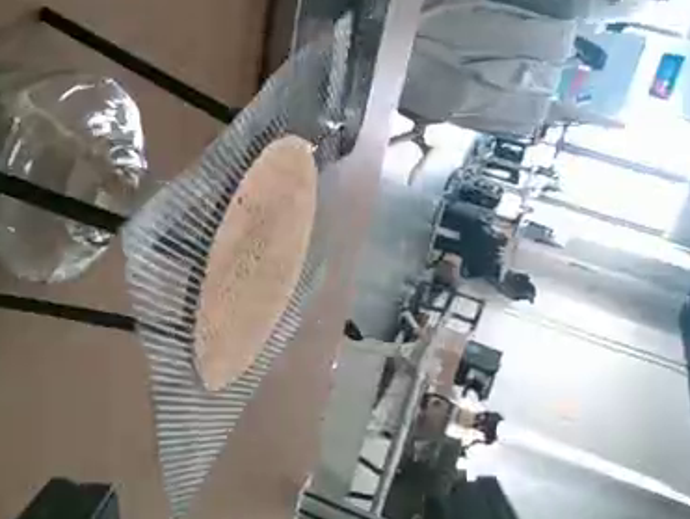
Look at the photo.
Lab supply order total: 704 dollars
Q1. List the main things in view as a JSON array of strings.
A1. ["wire mesh", "tan oval disc", "clear rounded object", "black rods", "table", "person in light clothing", "people in the background"]

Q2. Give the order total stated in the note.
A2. 704 dollars

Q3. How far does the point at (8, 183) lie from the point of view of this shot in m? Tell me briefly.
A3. Close to 0.19 m.

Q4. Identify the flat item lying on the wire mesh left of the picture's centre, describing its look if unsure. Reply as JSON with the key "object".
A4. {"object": "tan oval disc"}

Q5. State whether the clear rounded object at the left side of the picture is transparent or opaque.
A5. The clear rounded object is transparent.

